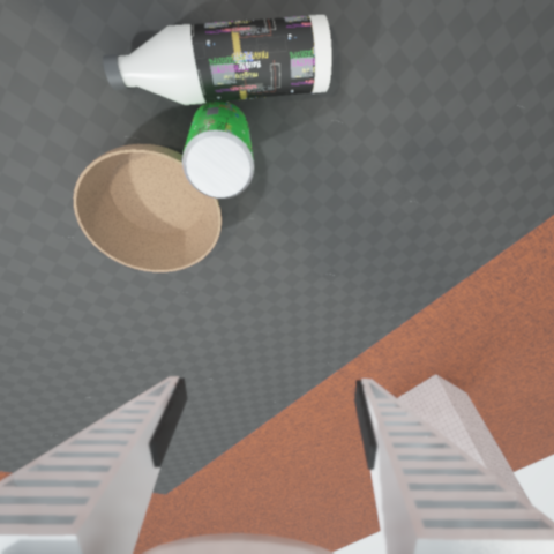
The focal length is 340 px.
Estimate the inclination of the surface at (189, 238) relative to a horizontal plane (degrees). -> 64
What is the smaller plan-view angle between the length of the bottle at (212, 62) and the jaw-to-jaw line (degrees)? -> 3
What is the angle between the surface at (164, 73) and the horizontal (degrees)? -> 26
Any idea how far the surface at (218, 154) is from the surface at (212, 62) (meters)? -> 0.085
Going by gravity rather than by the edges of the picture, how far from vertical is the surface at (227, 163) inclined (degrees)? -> 90
